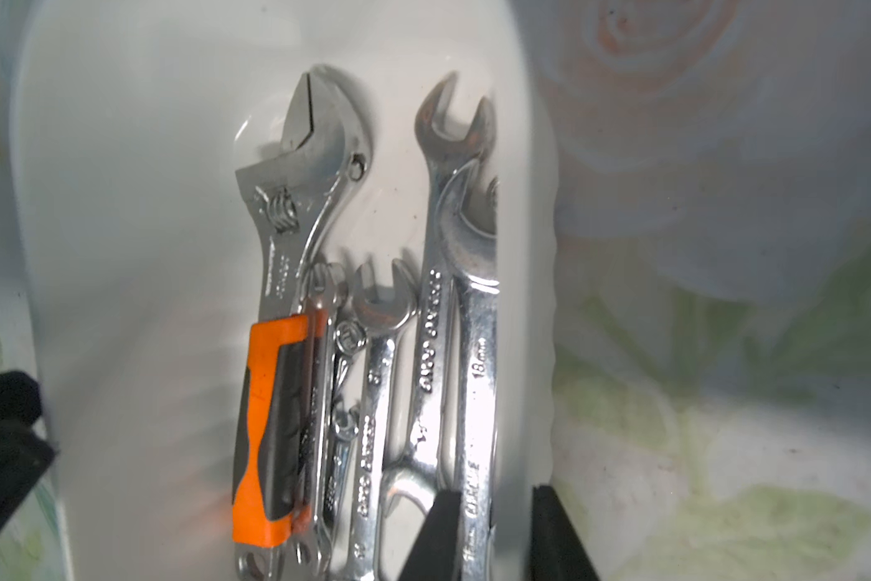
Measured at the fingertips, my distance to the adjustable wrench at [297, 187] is 12.5cm.
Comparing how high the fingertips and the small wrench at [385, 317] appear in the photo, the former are lower.
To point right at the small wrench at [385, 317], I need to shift 3.6cm to the left and 0.1cm up.
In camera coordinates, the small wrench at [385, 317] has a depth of 15.5cm.
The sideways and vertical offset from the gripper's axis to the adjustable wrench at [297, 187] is 7.2cm to the left and 3.8cm up.
